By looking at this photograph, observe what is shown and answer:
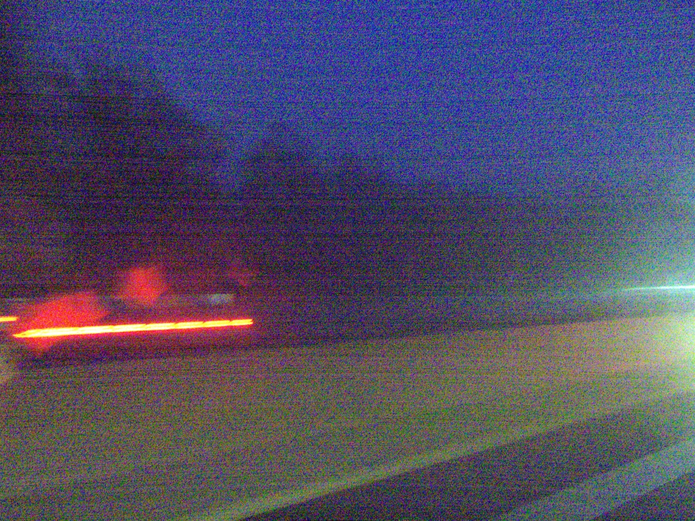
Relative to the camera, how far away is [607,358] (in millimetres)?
4904

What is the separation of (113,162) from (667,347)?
45306 millimetres

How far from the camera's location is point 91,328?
597 cm

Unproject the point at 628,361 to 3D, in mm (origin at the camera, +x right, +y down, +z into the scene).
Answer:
(3362, 1158, 5122)

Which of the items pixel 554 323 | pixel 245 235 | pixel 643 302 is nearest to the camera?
pixel 554 323

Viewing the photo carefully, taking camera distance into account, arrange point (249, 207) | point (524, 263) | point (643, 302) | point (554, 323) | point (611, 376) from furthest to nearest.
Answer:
1. point (249, 207)
2. point (524, 263)
3. point (643, 302)
4. point (611, 376)
5. point (554, 323)

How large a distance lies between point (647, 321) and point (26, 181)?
2673 centimetres

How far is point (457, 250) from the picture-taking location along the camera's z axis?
47959mm

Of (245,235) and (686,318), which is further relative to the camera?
(245,235)

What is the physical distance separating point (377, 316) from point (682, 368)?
13.5 ft

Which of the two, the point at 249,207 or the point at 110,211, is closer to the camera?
the point at 110,211

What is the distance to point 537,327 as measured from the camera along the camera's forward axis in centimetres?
441

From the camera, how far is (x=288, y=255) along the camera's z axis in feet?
125

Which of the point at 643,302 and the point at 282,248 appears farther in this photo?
the point at 282,248

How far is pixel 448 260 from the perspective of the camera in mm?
47519

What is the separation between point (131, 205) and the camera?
35.1m

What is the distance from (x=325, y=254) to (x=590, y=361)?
3454 cm

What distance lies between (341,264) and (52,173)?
23547 millimetres

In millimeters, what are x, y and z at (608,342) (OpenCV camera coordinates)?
(3037, 921, 4985)

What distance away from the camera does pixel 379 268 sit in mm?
41943

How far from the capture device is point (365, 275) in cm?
4057

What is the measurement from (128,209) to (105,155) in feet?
27.7

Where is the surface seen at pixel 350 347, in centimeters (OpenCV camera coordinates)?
(2, 63, 321)
